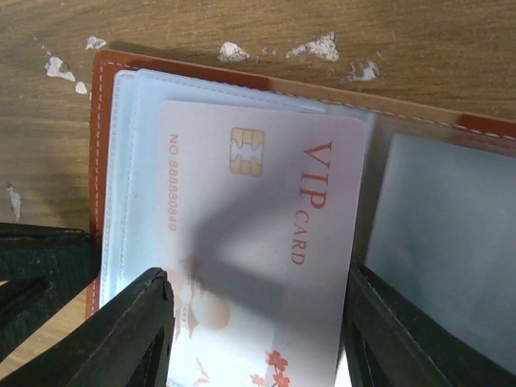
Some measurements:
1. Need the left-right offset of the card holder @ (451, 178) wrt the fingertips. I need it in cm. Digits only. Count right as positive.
4.3
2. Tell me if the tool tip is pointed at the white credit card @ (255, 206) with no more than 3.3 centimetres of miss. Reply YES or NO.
YES
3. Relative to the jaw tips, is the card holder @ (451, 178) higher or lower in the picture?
higher
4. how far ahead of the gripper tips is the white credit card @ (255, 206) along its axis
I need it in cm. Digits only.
0.9
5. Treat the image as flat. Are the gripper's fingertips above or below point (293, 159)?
below
